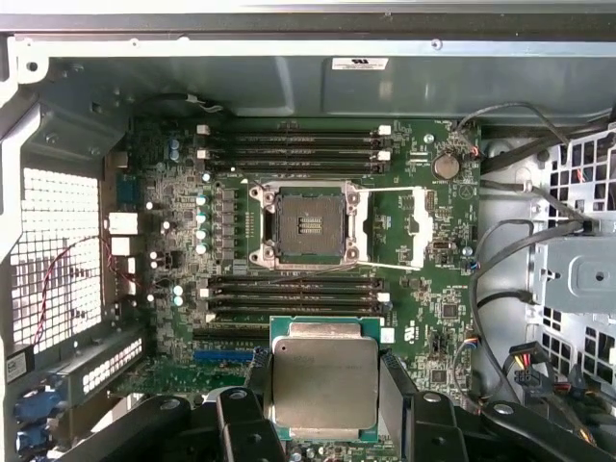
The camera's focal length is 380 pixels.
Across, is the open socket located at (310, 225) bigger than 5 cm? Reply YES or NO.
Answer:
YES
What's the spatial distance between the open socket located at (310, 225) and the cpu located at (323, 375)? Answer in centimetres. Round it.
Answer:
About 18 cm apart.
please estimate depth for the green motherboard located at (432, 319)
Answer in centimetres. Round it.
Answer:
Estimated at 33 cm.
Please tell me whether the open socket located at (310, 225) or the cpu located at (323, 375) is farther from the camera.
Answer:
The open socket, by depth.
